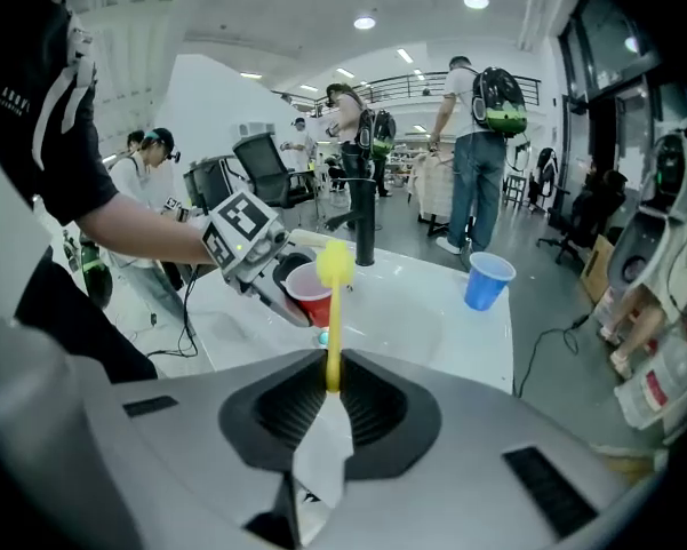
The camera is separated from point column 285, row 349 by 0.238 meters.
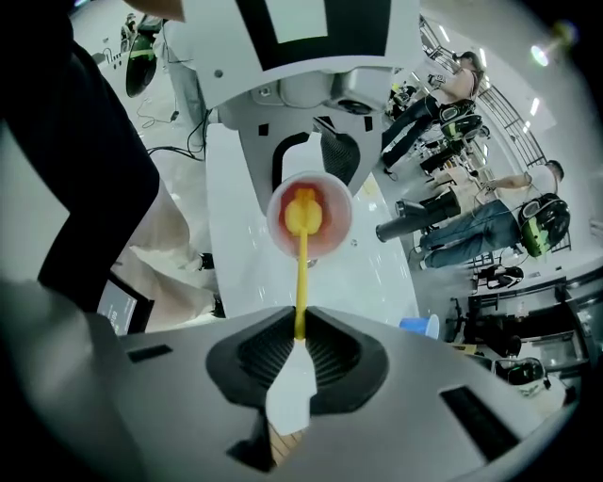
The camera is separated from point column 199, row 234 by 0.849 meters.
